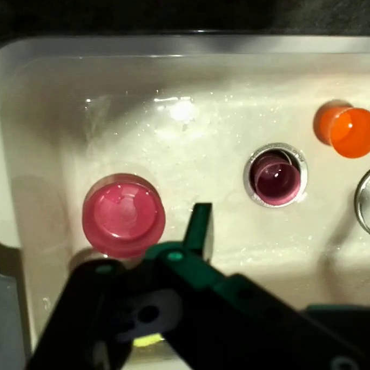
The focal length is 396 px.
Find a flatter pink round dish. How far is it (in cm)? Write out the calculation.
Location: (124, 216)
Opposite edges: (82, 216), (165, 216)
Size in the image = 165 - 82 = 83 px
Real size: about 12.4 cm
Distance from the camera = focal length * real size / size in the image = 396 * 12.4 / 83 = 59.2 cm
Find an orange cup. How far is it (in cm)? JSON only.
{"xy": [353, 133], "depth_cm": 62.6}
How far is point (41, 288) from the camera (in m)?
0.494
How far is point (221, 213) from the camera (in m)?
0.669
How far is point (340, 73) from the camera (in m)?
0.612
